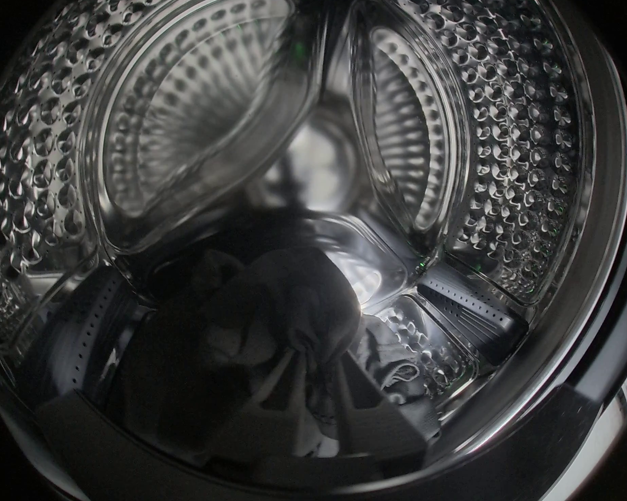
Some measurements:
Seen from the camera, the spot at pixel (183, 164) lies at a depth of 124 millimeters.
For the spot at pixel (218, 114) versus the spot at pixel (436, 207), the deeper object is the spot at pixel (436, 207).
By my estimate, the spot at pixel (314, 139) is 131 millimeters from the camera.
Out of the spot at pixel (201, 184) and the spot at pixel (455, 248), closest to the camera is the spot at pixel (201, 184).
The camera sees the spot at pixel (252, 129) at a depth of 120 millimeters.
